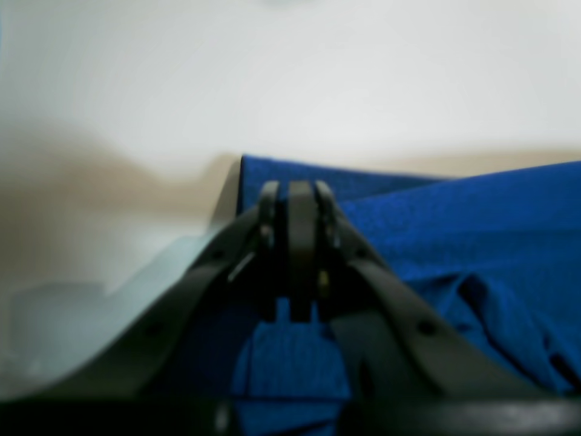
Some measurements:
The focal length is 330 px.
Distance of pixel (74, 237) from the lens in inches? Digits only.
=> 8.1
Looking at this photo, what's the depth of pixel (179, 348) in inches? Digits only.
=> 2.3
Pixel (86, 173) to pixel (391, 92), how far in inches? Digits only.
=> 8.4
